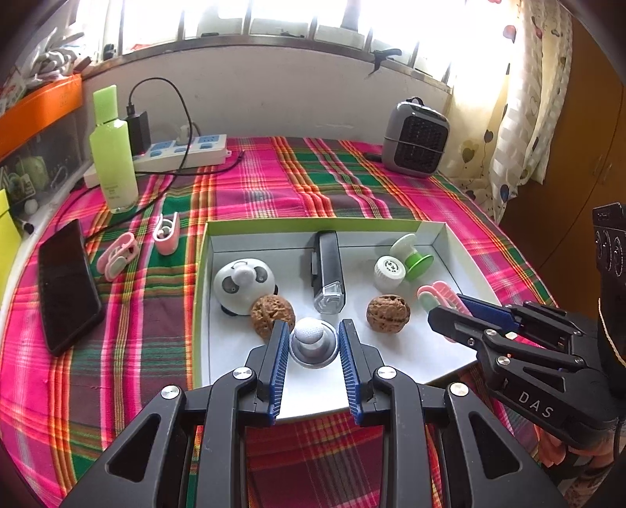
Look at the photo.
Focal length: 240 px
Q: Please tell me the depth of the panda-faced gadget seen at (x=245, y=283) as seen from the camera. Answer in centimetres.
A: approximately 16.2 centimetres
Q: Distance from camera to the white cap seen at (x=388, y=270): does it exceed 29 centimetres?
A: no
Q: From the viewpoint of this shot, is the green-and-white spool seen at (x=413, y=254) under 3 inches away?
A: no
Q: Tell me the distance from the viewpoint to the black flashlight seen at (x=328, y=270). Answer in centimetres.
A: approximately 17.3 centimetres
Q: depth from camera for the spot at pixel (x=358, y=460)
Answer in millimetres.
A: approximately 111 millimetres
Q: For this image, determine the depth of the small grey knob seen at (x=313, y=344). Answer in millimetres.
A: approximately 105 millimetres
